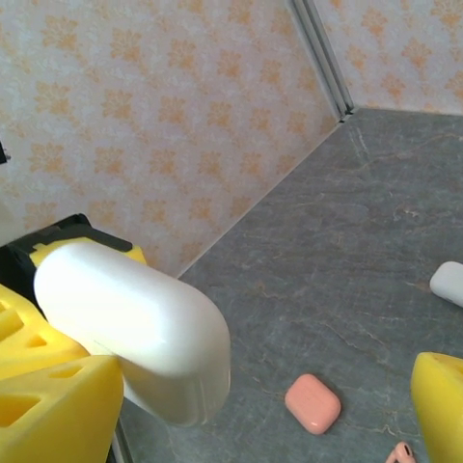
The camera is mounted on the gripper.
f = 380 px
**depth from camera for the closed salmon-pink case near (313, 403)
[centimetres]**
38.9cm

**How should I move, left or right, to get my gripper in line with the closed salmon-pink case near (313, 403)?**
right

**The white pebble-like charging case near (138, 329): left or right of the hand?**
left

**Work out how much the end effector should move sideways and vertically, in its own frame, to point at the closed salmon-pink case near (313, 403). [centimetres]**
right by 4.8cm, then down by 26.1cm

